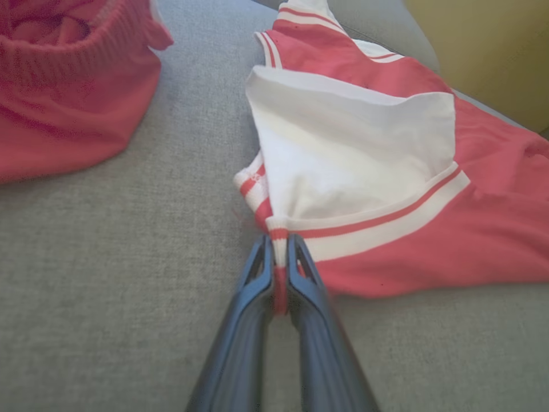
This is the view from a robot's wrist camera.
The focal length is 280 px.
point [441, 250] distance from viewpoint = 151 mm
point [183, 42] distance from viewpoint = 189 mm
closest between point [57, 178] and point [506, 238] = Point [57, 178]
